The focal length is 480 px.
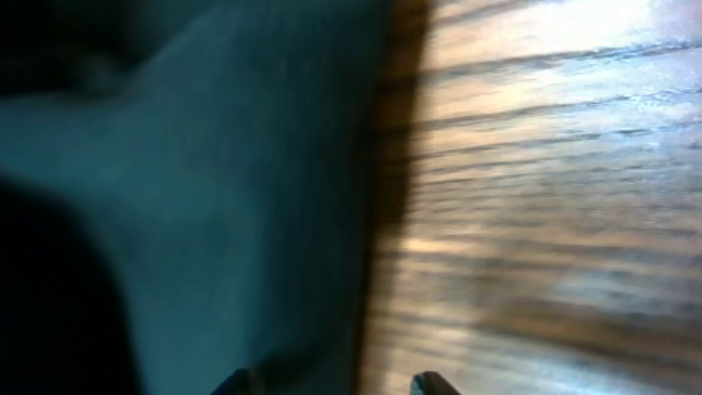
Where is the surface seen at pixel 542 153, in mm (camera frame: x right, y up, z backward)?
(35, 8, -89)

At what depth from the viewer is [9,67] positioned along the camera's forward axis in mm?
145

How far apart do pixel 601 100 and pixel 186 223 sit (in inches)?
4.12

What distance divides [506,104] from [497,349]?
0.053m

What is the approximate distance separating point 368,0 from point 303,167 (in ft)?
0.124

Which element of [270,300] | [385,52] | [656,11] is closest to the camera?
[656,11]

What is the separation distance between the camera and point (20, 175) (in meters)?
0.142

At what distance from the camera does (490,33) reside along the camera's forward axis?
3.51 inches

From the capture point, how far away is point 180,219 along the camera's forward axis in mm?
134

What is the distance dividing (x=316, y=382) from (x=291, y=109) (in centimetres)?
7.6

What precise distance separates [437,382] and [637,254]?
0.041 metres

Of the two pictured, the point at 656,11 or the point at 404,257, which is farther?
the point at 404,257

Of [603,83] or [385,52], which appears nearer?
[603,83]

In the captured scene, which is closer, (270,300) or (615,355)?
(615,355)

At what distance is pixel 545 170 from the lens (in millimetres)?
90

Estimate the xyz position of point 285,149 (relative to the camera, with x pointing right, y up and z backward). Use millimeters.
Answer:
(-15, 11, -110)

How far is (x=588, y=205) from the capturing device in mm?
87

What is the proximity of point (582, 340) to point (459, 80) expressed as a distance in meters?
0.056

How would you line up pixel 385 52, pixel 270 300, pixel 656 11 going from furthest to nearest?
pixel 270 300
pixel 385 52
pixel 656 11

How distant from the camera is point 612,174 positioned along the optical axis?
0.273 feet

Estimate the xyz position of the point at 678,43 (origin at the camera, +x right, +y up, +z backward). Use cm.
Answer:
(4.8, 2.3, -7.3)

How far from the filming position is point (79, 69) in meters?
0.139

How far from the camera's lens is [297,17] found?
0.098 meters
